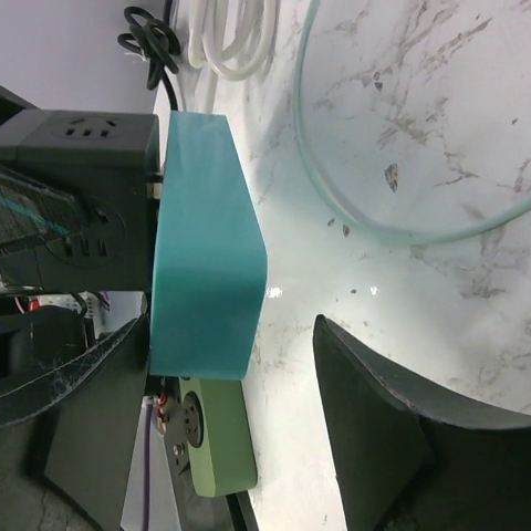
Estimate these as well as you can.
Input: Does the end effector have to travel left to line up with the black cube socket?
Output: yes
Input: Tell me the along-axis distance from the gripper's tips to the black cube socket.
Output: 4.2 cm
